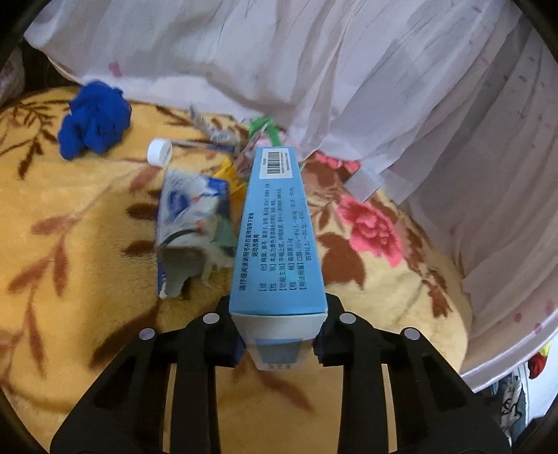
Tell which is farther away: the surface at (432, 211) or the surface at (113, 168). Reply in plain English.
The surface at (432, 211) lies farther out.
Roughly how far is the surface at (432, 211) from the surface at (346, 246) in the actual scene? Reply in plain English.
About 52.5 cm, straight-line.
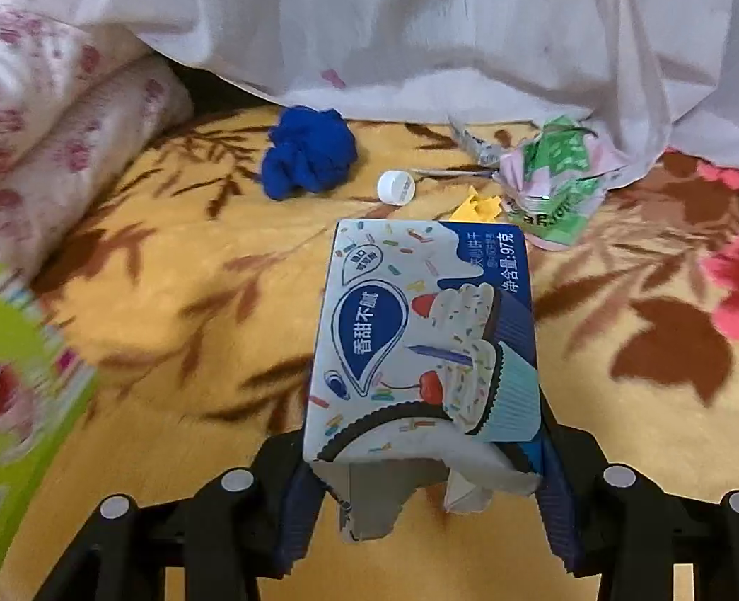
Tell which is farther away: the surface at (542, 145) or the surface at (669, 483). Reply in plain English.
The surface at (542, 145) lies farther out.
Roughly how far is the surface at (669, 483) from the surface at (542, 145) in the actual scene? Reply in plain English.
About 26.2 cm, straight-line.
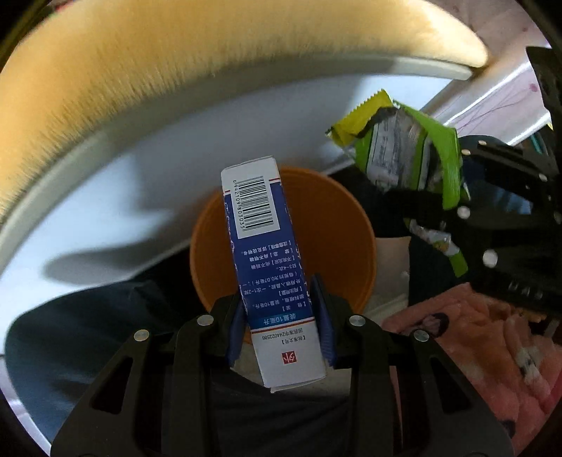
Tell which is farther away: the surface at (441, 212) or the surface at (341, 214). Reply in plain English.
The surface at (341, 214) lies farther out.
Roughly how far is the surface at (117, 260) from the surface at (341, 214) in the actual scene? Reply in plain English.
About 36.9 cm, straight-line.
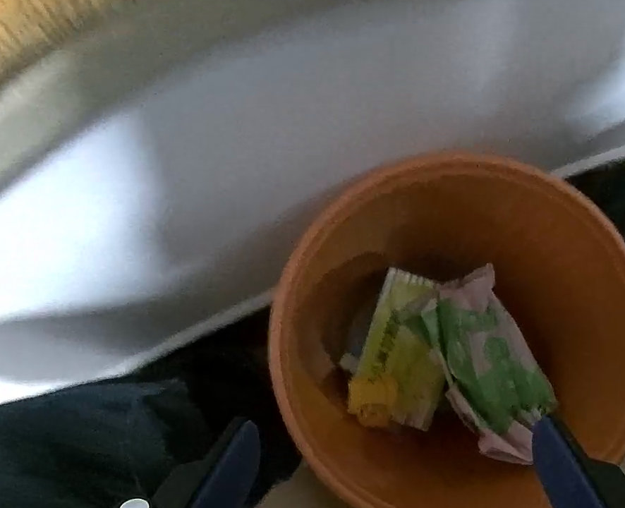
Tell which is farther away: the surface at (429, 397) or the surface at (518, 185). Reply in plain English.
The surface at (429, 397) lies farther out.
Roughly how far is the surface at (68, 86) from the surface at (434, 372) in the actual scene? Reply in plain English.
About 35.3 cm, straight-line.
